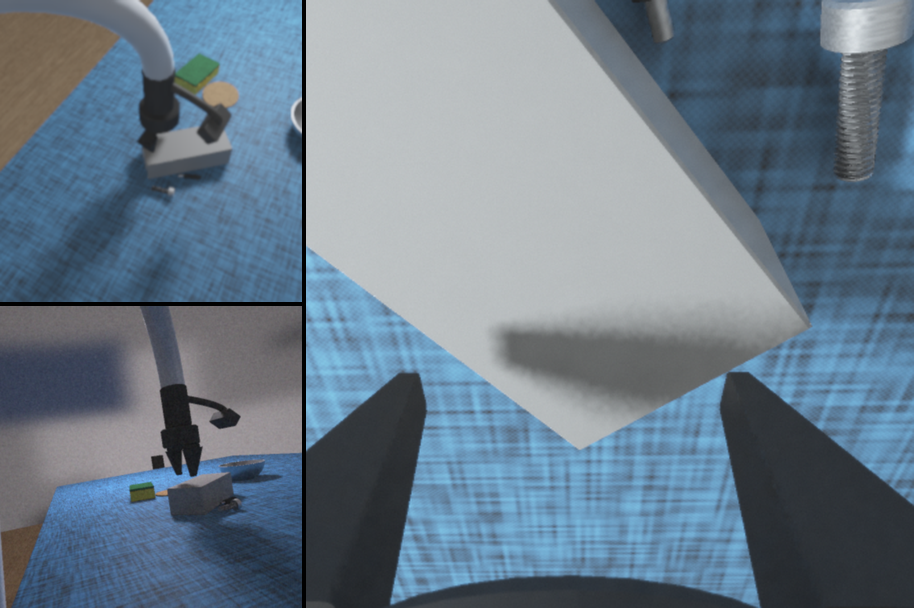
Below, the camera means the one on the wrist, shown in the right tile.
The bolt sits five inches from the camera.
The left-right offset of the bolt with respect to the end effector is three inches to the right.
